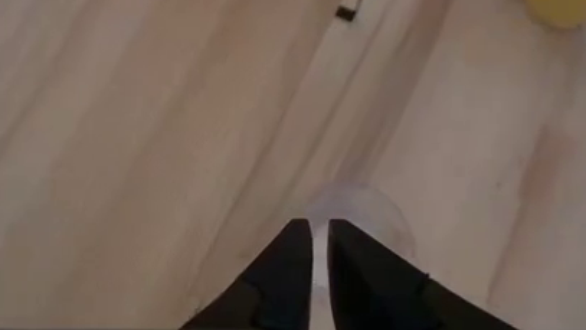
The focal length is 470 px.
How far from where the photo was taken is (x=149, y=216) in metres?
0.187

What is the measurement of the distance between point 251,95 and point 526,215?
26.6cm

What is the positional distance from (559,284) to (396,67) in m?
0.210

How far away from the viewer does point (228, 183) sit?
19.5 centimetres

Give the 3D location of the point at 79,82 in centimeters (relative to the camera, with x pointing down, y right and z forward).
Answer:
(-3.5, -9.2, 19.9)

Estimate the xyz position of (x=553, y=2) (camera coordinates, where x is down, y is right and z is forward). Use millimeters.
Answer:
(-136, 218, 391)

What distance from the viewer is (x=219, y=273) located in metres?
0.328

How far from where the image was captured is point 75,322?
6.83 inches

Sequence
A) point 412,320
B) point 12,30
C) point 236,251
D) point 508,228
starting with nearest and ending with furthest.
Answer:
point 412,320 → point 12,30 → point 236,251 → point 508,228

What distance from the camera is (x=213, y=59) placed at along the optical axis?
0.210m

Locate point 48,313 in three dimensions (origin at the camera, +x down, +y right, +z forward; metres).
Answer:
(0.056, -0.092, 0.173)

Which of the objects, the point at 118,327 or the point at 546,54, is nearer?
the point at 118,327

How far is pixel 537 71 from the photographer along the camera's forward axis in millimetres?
405

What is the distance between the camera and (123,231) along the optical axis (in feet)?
0.605

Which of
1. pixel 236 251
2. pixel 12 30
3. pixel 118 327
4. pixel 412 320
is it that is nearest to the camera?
pixel 412 320

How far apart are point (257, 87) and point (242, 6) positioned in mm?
42

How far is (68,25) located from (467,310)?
0.674ft

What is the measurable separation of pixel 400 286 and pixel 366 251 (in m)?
0.015

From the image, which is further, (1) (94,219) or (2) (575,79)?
(2) (575,79)

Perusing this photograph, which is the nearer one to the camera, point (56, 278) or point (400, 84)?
point (56, 278)

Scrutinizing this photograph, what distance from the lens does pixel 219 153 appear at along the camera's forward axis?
0.198m

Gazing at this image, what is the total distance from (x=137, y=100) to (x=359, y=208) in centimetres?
20.1

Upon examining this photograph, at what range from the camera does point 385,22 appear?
400mm
